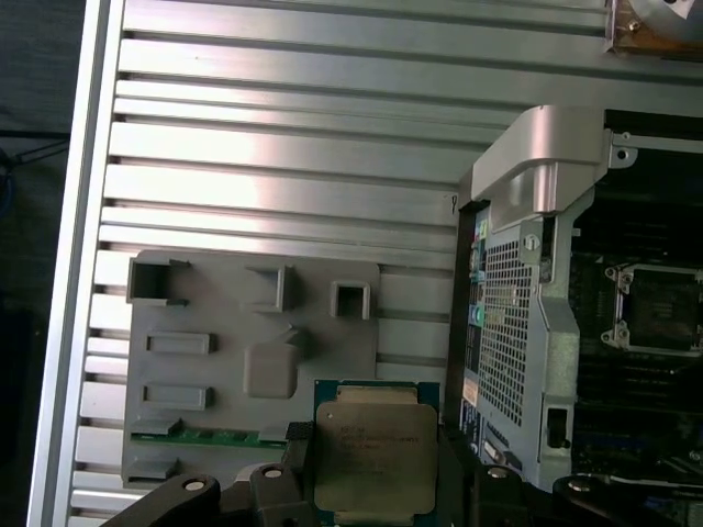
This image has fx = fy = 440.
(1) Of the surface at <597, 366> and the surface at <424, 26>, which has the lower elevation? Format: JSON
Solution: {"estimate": "surface at <424, 26>"}
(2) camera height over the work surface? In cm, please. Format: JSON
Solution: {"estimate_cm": 39.5}
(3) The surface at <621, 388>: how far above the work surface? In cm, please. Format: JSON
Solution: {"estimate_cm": 2.3}
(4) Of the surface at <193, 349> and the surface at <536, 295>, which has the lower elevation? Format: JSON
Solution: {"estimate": "surface at <193, 349>"}
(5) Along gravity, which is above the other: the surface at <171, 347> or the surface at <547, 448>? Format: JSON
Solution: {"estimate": "surface at <547, 448>"}
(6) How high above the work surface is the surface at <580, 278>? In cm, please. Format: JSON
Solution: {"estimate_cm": 2.5}
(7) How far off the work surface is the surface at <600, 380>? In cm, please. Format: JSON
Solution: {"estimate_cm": 2.3}
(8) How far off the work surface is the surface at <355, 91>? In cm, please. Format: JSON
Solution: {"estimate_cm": 0.0}
